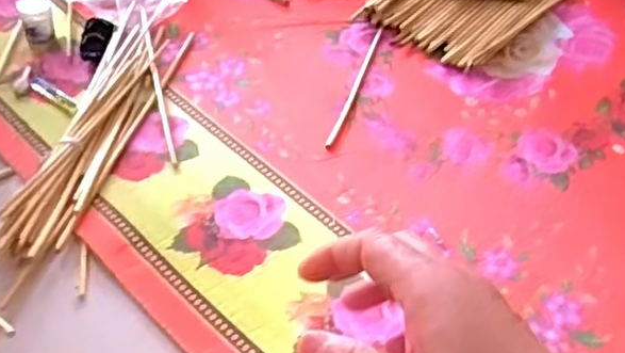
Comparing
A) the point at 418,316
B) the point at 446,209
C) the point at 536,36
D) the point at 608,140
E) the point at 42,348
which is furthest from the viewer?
the point at 536,36

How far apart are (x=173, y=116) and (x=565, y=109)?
67.0 cm

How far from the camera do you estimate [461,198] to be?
108.0cm

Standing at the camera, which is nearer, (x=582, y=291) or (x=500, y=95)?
(x=582, y=291)

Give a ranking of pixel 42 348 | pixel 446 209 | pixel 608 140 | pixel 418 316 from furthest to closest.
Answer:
pixel 608 140
pixel 446 209
pixel 42 348
pixel 418 316

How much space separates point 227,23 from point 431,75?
0.410 metres

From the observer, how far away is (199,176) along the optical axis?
107.0 cm

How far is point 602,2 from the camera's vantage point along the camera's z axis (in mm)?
1450

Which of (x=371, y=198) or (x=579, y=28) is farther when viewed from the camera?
(x=579, y=28)

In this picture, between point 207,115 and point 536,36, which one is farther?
point 536,36

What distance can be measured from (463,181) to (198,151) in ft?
1.360

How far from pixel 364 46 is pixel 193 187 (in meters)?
0.458

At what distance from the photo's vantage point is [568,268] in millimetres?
997

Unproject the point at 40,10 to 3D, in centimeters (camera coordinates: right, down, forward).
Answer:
(-46.0, -28.4, 123.5)

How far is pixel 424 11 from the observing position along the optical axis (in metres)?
1.385

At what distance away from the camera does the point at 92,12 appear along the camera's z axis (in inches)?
50.95

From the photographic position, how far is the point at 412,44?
4.403ft

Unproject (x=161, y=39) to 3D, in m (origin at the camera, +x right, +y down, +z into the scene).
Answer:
(-0.267, -0.243, 1.276)

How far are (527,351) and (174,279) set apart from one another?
0.743 m

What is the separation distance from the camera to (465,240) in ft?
3.406

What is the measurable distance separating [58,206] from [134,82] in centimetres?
28.0

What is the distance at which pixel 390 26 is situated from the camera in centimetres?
135.4

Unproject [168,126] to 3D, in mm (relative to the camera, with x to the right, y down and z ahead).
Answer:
(-226, -80, 1140)
